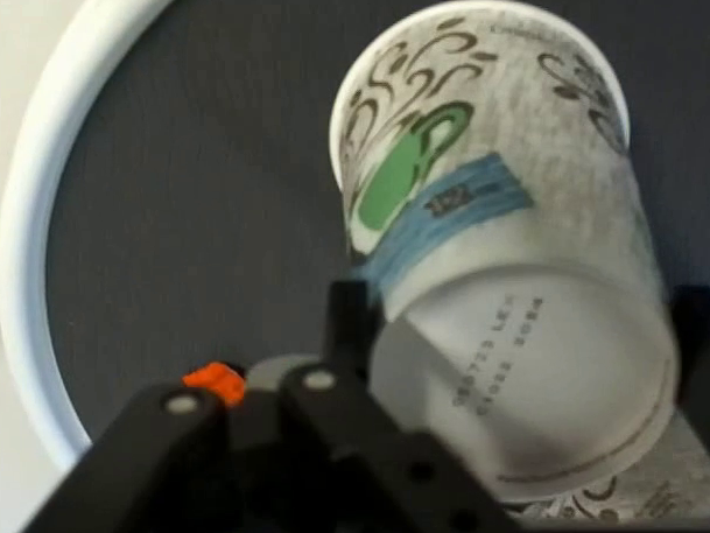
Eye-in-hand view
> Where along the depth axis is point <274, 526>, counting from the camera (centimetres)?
12.1 centimetres
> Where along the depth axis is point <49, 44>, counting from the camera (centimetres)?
29.6 centimetres
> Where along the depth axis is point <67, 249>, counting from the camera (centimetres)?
33.1 centimetres
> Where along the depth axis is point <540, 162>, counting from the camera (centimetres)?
17.1 centimetres
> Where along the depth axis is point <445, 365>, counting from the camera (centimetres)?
15.9 centimetres
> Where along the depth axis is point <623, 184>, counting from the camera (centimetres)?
17.9 centimetres
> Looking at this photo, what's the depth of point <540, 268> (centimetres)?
14.9 centimetres
